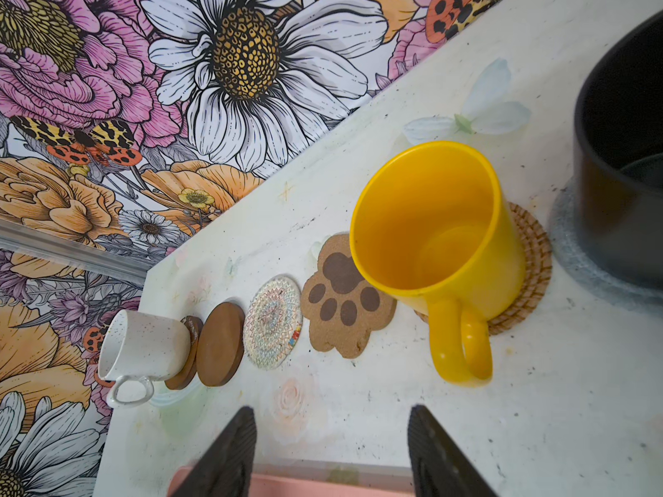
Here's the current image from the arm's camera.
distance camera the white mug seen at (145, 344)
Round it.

39 centimetres

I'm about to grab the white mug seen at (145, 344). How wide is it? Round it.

12 centimetres

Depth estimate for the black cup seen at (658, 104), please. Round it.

13 centimetres

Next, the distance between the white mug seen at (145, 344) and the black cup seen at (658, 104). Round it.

51 centimetres

